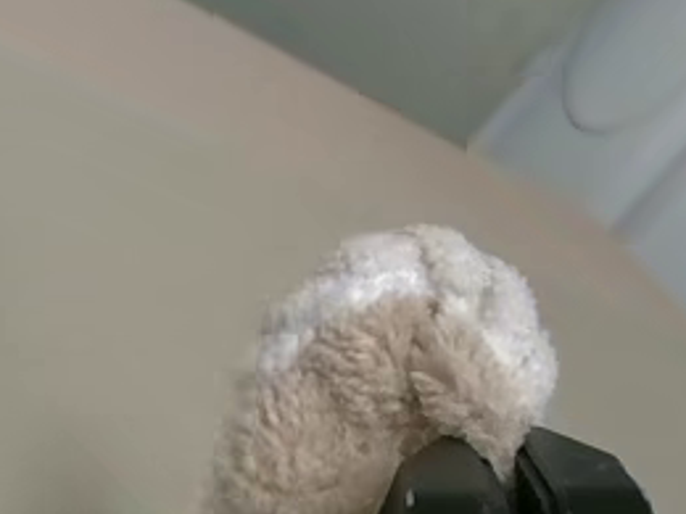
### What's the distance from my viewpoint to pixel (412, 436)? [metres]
About 0.093 m from the camera.

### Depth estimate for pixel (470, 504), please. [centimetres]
Around 7.4 cm.

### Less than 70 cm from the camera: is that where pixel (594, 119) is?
No

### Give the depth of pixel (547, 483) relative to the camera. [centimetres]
Pixel (547, 483) sits about 7.7 cm away.

